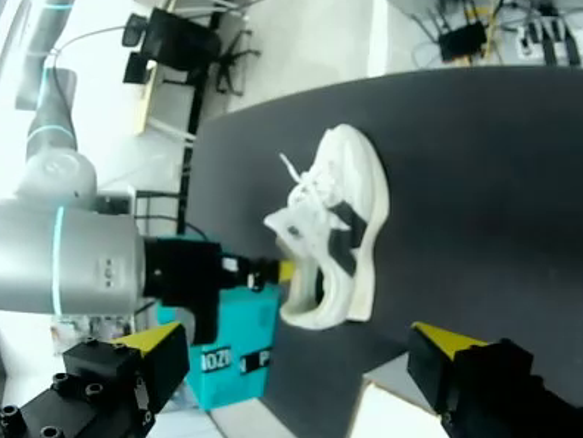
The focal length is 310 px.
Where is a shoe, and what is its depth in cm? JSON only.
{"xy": [336, 210], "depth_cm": 39.7}
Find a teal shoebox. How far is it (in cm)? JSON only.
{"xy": [228, 372], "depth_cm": 56.8}
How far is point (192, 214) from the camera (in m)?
1.040
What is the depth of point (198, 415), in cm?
282.2
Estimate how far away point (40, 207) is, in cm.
19.8
